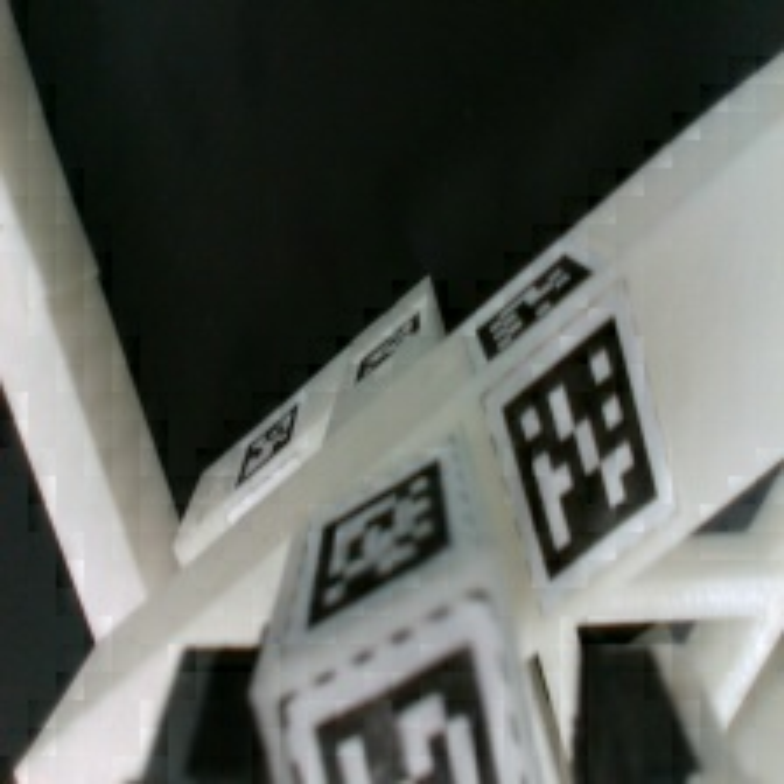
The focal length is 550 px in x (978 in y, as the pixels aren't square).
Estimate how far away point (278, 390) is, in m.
0.199
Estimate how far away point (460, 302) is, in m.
0.193
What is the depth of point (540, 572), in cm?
9.6
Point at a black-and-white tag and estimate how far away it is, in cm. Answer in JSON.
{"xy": [435, 698], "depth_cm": 6.2}
